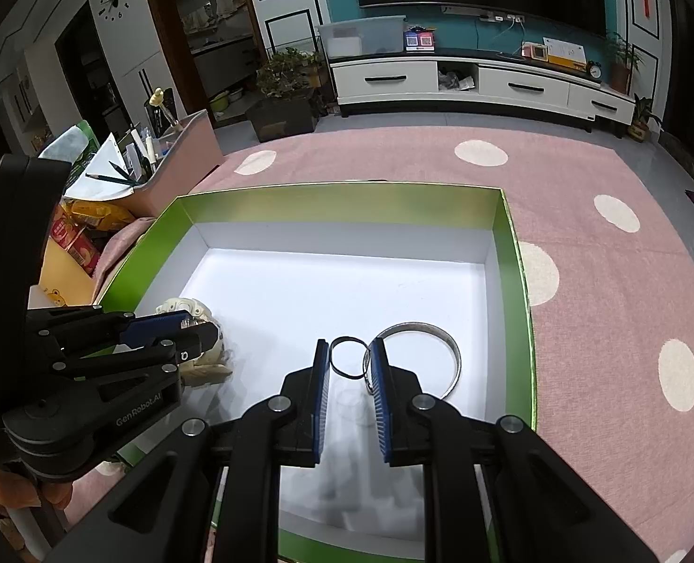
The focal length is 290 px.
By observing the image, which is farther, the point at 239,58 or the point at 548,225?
the point at 239,58

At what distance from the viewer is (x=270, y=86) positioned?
1.50m

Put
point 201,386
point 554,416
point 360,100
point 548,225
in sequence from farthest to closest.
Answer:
point 360,100
point 548,225
point 201,386
point 554,416

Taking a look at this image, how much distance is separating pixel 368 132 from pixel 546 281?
1.056ft

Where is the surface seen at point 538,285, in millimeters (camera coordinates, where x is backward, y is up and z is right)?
(-191, -4, 149)

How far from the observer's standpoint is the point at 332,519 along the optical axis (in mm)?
121

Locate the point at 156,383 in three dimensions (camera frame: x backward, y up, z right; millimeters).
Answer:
(-89, -39, -73)

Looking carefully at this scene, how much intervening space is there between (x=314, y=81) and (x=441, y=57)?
0.80 metres

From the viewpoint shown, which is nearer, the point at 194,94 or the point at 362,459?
the point at 362,459

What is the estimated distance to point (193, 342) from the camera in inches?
5.85

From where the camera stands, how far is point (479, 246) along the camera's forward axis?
0.20 m

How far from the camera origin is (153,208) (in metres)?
0.34

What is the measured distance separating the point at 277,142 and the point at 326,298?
1.086 feet

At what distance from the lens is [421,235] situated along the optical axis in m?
0.20

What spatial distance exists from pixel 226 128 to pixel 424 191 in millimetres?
2452

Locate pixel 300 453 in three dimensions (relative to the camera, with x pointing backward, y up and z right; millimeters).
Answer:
(-63, -43, -12)

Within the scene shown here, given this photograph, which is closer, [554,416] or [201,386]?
[554,416]

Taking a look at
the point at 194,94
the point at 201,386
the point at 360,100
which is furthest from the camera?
the point at 194,94

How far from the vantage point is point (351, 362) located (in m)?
0.19

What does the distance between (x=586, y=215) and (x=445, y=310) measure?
0.682 ft

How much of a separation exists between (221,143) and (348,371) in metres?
2.13

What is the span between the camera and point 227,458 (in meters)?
0.06

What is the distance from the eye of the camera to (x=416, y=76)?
1289 mm
